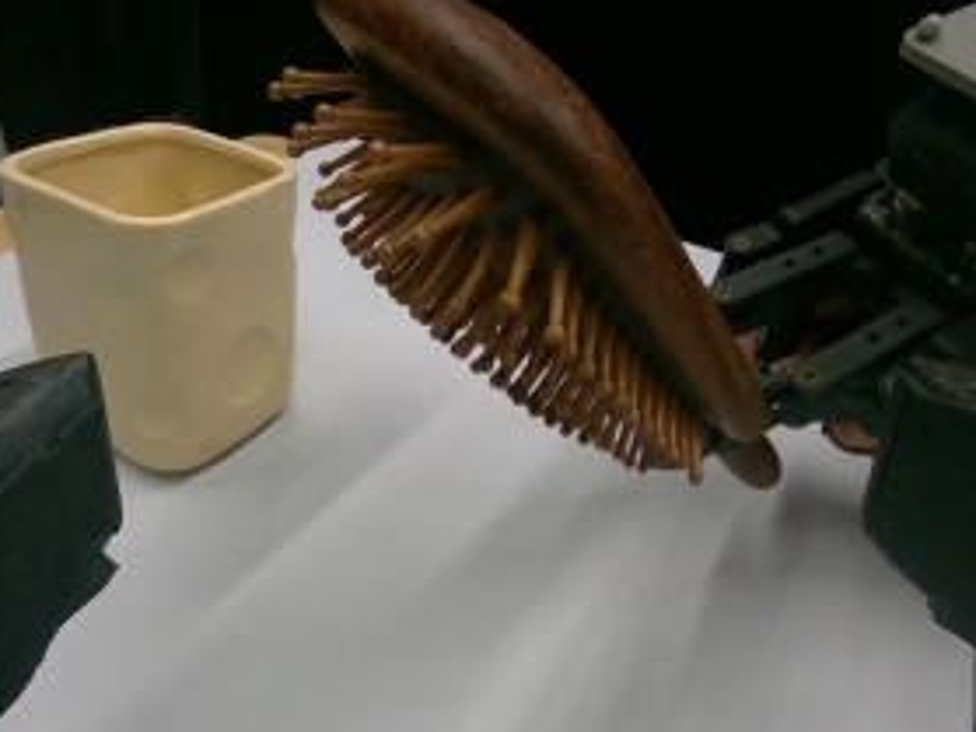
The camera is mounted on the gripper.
Taking the dark brown wooden hairbrush as the starting point, is the cup up or down in the frame?
Answer: Down
Does the cup have a width larger than 12 centimetres?
Answer: Nope
is the dark brown wooden hairbrush left or right of the cup in this picture?
Answer: Right
For the dark brown wooden hairbrush to reach the cup, which depth direction relative to the camera is needed: farther or closer?
Answer: Farther
